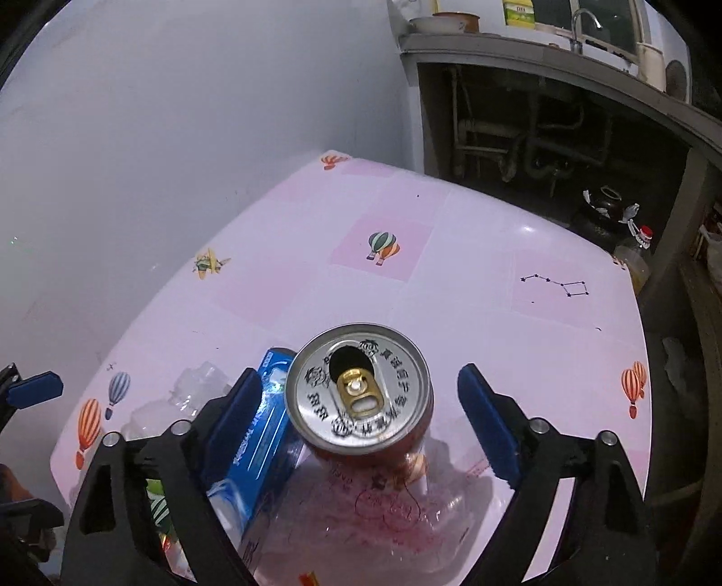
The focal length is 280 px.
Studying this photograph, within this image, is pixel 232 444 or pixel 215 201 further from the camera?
pixel 215 201

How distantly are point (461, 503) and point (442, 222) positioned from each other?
29.8 cm

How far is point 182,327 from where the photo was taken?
26.9 centimetres

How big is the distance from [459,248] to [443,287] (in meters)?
0.07

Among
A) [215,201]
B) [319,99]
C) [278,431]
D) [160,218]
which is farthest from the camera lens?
[319,99]

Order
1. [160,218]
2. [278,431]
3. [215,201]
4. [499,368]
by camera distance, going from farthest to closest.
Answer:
[215,201] > [160,218] > [499,368] > [278,431]

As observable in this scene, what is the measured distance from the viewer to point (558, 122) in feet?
2.47

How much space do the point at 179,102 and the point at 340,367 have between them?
42.8cm

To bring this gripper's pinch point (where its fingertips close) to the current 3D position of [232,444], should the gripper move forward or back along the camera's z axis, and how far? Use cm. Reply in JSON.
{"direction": "back", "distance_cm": 4.9}

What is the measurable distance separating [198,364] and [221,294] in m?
0.09

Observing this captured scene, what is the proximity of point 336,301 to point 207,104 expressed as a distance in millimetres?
371

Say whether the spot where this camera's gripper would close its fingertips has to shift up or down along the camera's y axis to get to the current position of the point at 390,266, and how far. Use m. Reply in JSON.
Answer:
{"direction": "up", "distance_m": 0.068}

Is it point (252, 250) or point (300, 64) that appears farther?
point (300, 64)

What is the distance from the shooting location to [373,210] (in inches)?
14.26

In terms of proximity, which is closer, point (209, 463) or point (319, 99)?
point (209, 463)

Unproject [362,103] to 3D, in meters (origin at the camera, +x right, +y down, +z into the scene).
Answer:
(0.013, -0.530, 0.628)

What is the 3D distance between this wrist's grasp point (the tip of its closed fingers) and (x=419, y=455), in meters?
0.09

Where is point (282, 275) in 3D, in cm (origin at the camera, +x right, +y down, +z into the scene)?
(-8.4, -2.4, 30.0)

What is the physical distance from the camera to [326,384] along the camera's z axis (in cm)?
11.4

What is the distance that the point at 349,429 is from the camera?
99 mm

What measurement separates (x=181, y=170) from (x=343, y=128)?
43.6cm

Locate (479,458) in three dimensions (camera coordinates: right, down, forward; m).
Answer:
(0.081, 0.108, 0.150)

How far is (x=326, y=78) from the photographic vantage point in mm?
486

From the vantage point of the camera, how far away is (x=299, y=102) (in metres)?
0.46

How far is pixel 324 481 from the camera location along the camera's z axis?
15.6 cm

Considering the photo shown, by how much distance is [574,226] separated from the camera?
808 mm

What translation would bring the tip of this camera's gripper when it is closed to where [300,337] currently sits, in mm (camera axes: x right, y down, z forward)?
(-52, -1, 112)
